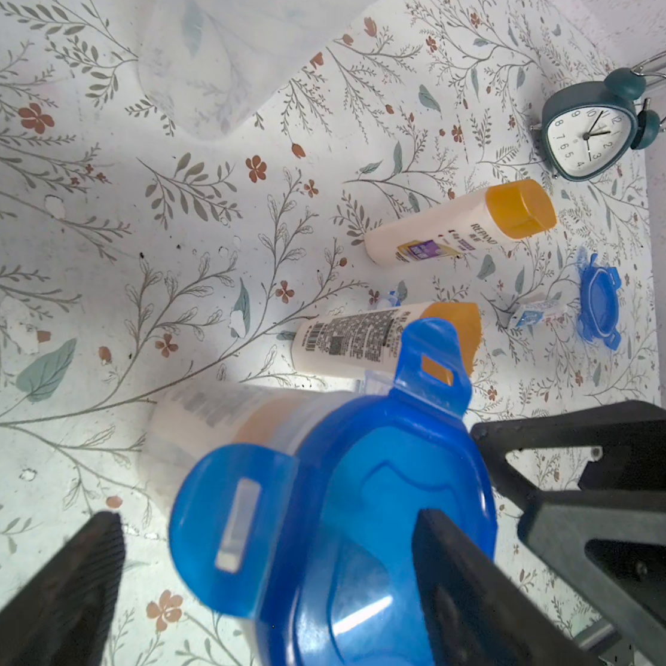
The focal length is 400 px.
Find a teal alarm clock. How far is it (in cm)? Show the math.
Position in the image: (595, 125)
Endpoints: (589, 82), (628, 149)
Span in pixels = √((628 − 589)² + (149 − 82)²) = 78 px
Actual span ≈ 8.0 cm
Depth = focal length × actual span ÷ span in pixels = 400 × 8.0 ÷ 78 = 41.0 cm
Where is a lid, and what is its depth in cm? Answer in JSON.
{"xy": [599, 277], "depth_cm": 50.5}
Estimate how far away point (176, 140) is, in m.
0.24
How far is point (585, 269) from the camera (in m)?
0.49
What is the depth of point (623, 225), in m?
0.56
